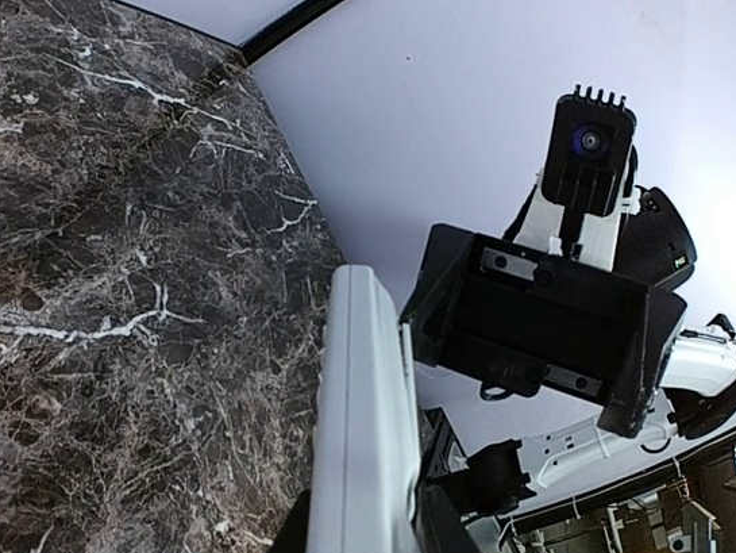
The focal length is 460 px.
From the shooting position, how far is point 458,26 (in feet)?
2.191

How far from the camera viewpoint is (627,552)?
3.251m

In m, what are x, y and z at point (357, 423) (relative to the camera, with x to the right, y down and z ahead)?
(-0.002, 0.029, 0.088)

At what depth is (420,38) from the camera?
2.266 feet

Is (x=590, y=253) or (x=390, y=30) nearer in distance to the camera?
(x=590, y=253)

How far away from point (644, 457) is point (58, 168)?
0.919m

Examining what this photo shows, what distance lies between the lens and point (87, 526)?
20.7cm

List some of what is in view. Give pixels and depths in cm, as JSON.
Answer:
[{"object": "remote", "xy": [363, 422], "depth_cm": 8.8}]

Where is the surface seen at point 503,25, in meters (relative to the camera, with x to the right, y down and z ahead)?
(0.218, -0.400, 0.645)

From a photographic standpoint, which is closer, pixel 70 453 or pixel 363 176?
pixel 70 453

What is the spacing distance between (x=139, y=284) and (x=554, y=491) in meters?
0.770

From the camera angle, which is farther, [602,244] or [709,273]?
[709,273]

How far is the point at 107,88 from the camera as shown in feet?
1.221

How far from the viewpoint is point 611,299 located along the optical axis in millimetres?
187

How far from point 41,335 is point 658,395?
0.584 m

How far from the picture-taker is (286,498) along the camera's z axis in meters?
0.370

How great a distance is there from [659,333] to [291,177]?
0.580 m

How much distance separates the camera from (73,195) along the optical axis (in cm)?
29.9
